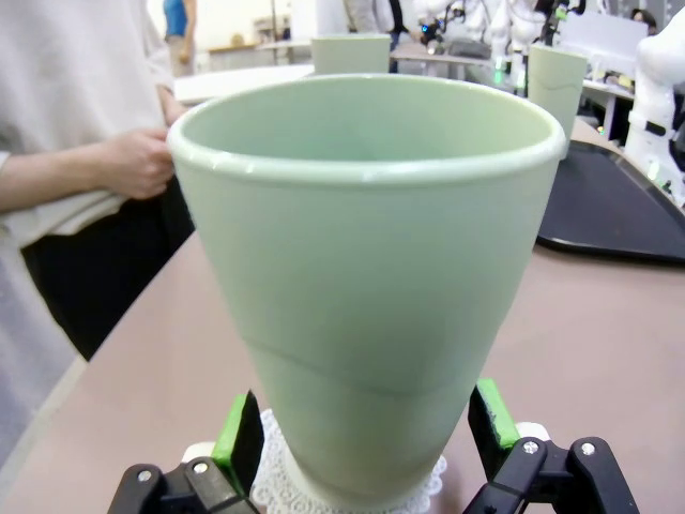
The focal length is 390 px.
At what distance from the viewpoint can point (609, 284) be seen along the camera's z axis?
0.27 metres

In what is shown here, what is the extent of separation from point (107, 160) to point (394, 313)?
44.0cm

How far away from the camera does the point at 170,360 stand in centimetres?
22.8

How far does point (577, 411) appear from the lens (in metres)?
0.18

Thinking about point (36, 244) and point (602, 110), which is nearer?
point (36, 244)

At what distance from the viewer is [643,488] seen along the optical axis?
0.438 feet

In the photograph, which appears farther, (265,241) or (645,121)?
(645,121)

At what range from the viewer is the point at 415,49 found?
209.3 centimetres

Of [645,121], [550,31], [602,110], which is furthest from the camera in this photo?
[602,110]

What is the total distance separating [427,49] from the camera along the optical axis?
2007mm

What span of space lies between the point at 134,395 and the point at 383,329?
0.20m

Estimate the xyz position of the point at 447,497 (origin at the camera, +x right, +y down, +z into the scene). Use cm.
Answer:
(4.9, 10.7, 15.4)

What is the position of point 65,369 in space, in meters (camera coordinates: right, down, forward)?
(-1.137, 0.436, 1.293)

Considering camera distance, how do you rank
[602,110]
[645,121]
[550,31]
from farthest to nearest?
[602,110] → [550,31] → [645,121]

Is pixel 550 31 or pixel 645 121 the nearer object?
pixel 645 121

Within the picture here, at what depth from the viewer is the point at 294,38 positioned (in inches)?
132.13

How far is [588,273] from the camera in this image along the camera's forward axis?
28.3 centimetres

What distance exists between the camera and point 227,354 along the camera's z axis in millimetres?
233

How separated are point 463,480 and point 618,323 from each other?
0.567 ft

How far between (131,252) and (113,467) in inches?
16.03

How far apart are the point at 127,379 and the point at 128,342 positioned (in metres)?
0.04

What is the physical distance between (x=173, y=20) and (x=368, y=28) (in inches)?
65.13

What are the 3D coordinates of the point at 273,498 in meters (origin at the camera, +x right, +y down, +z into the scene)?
(-0.031, 0.108, 0.157)
